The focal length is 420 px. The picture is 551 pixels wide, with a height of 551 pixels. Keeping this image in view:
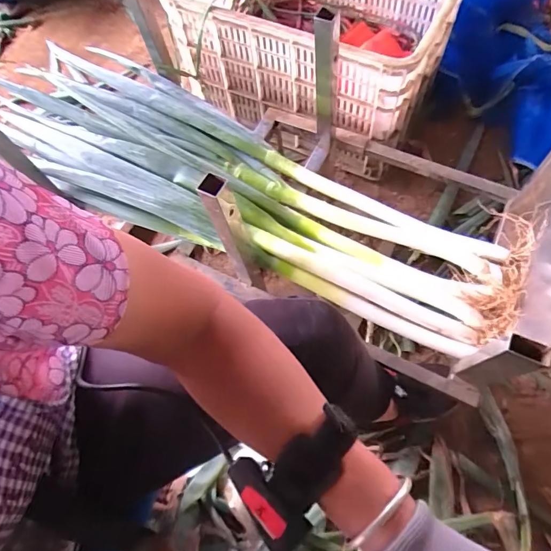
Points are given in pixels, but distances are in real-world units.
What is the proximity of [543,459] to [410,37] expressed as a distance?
85.7 cm

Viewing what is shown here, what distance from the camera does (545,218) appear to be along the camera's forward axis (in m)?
0.58

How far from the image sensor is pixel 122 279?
252 millimetres

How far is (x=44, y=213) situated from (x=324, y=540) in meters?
0.61

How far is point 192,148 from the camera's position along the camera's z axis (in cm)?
70.4

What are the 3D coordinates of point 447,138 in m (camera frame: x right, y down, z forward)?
(0.389, -0.310, 0.941)

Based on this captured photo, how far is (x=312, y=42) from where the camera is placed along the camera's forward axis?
685mm

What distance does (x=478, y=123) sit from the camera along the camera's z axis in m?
0.92

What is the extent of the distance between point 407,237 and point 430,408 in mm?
278

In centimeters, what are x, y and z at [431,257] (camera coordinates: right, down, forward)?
(22.8, -2.7, 61.6)

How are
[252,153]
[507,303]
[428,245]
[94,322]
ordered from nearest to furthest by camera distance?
[94,322]
[507,303]
[428,245]
[252,153]

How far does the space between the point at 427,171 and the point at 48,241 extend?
60.9 centimetres

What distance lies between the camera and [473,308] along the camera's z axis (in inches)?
22.17

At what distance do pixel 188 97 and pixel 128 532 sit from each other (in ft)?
2.20

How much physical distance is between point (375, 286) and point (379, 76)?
35.5cm

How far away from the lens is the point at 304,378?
12.00 inches

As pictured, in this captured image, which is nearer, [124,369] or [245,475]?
[245,475]

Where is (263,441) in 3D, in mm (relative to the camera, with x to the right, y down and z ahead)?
(-8, 114, 298)

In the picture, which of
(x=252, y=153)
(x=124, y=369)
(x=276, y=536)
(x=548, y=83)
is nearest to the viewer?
(x=276, y=536)

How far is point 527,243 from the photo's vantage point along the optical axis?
0.59 metres

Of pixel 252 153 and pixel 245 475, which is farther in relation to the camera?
pixel 252 153

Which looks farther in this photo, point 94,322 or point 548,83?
point 548,83

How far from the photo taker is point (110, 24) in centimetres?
123.2
